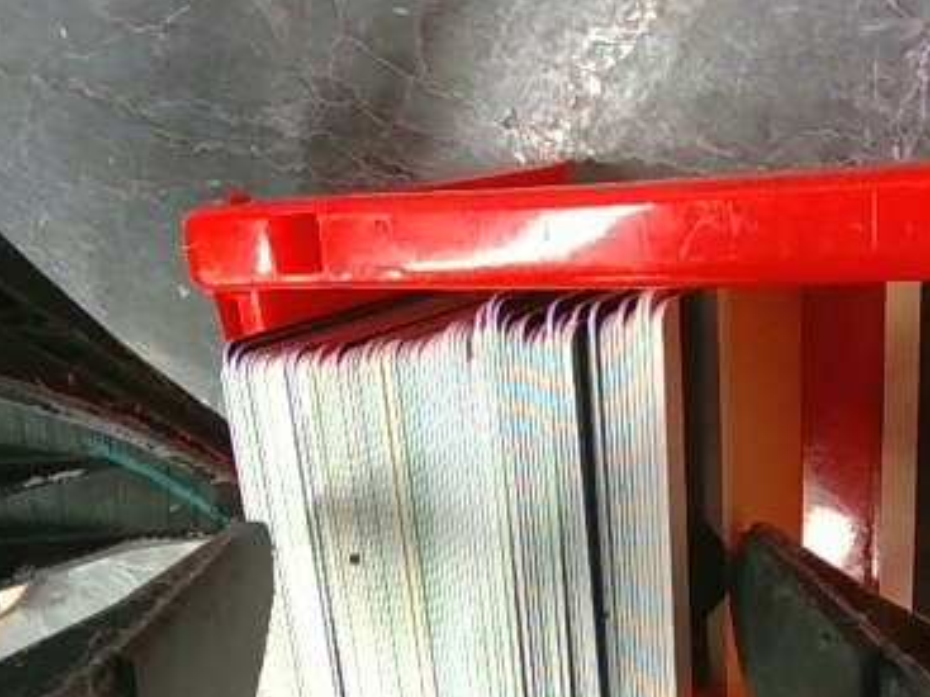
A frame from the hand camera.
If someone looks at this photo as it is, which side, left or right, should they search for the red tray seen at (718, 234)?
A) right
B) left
A
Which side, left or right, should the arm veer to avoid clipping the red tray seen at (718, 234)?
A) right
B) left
B
